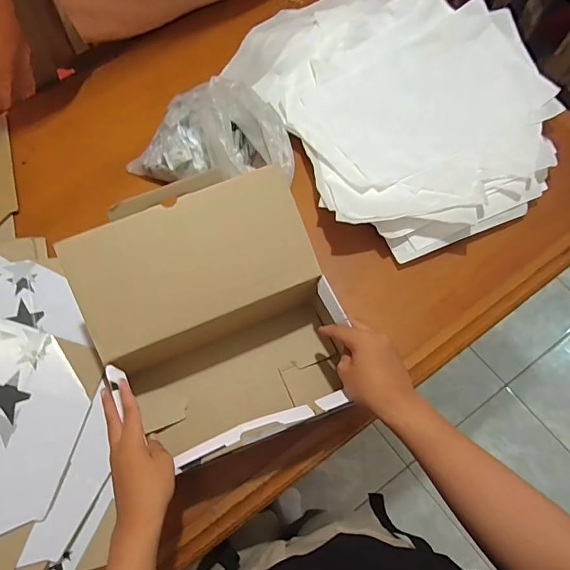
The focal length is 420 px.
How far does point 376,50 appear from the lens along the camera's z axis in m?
0.77

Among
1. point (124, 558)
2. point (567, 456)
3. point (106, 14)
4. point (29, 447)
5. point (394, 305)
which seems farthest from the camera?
point (567, 456)

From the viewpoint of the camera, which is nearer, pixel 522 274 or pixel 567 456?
pixel 522 274

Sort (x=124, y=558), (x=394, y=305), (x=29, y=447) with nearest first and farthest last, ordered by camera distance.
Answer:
(x=124, y=558) < (x=29, y=447) < (x=394, y=305)

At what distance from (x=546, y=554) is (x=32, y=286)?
0.65 m

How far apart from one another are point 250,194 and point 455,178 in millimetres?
329

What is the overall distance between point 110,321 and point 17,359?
16.7cm

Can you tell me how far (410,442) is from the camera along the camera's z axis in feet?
1.36

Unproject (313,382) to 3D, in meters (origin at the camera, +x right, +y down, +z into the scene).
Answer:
(0.035, 0.130, 0.559)

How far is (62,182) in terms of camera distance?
2.317 ft

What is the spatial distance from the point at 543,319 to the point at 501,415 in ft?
1.11

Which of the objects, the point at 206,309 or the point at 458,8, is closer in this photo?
the point at 206,309

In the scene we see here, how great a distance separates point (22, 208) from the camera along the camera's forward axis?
0.66 m

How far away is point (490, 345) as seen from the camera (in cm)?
139.2

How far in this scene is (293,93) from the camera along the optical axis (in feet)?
2.35

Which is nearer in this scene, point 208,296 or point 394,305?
point 208,296

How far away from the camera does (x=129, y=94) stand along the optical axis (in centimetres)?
78.9

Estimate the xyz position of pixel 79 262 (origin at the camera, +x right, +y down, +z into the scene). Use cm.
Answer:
(-22.9, -2.4, 45.3)

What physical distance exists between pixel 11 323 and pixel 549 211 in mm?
792

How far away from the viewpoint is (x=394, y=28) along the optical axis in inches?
30.79

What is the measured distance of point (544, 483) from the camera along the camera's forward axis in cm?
126.7

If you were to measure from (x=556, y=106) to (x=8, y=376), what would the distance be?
0.89 metres

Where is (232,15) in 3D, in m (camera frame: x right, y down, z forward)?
(-0.108, -0.520, 0.867)
